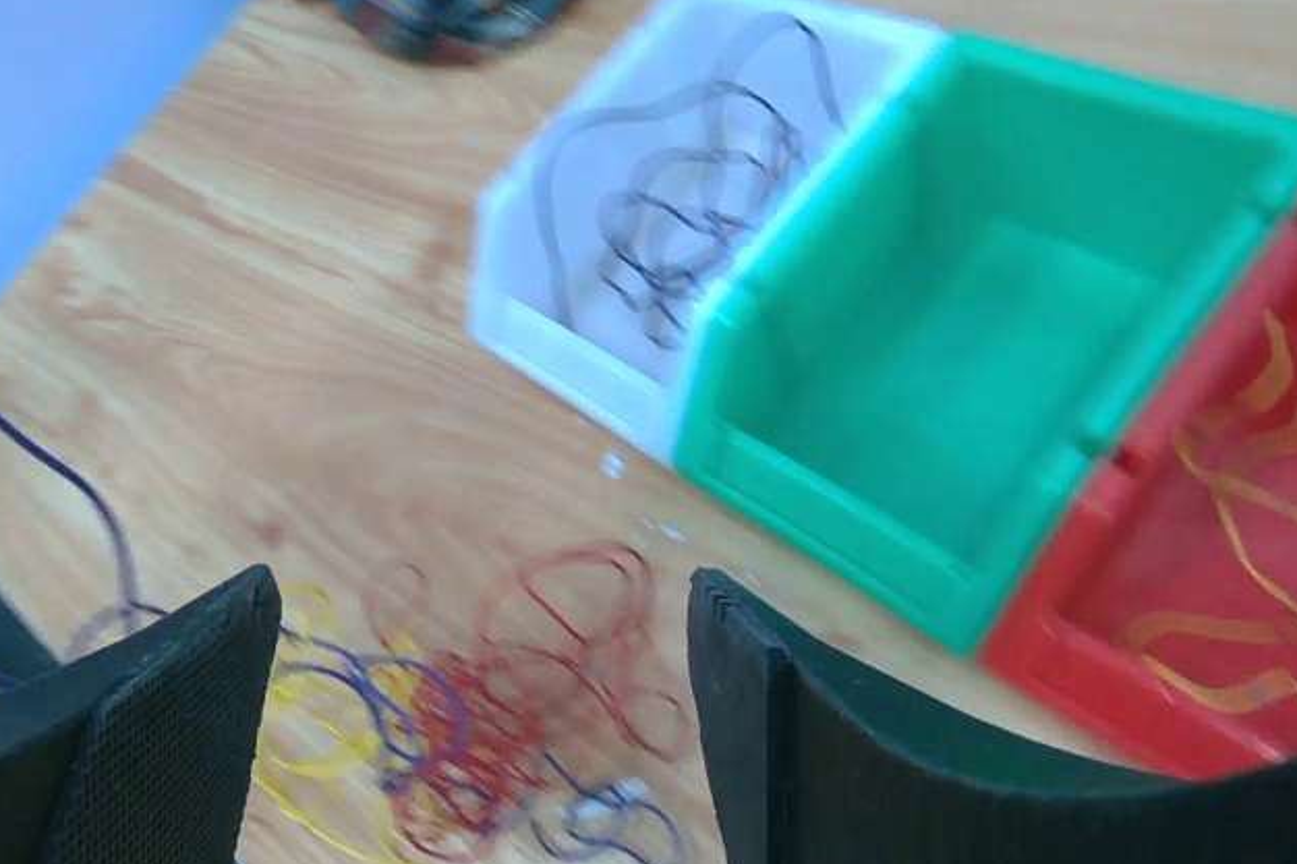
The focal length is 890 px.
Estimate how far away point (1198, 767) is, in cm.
23.8
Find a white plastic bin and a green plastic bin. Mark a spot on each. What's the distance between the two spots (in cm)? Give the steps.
White plastic bin: at (597, 359), depth ≈ 35.5 cm
Green plastic bin: at (989, 276), depth ≈ 35.3 cm
Difference across the image ≈ 16.0 cm
Depth difference = 35.5 − 35.3 = 0.2 cm
Distance = √(difference across the image² + depth difference²) = √(16.0² + 0.2²) = 16.0 cm
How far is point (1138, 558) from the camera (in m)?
0.293
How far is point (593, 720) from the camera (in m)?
0.339
